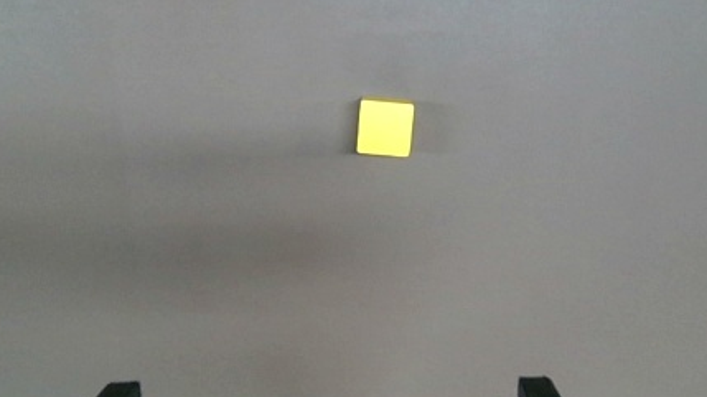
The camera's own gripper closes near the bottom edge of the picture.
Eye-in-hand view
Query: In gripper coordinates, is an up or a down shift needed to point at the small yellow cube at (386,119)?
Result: Shift up.
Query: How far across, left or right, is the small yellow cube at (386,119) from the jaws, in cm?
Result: 2.7 centimeters right or so.
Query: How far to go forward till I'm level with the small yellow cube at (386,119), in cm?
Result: The small yellow cube at (386,119): 42.7 centimeters.
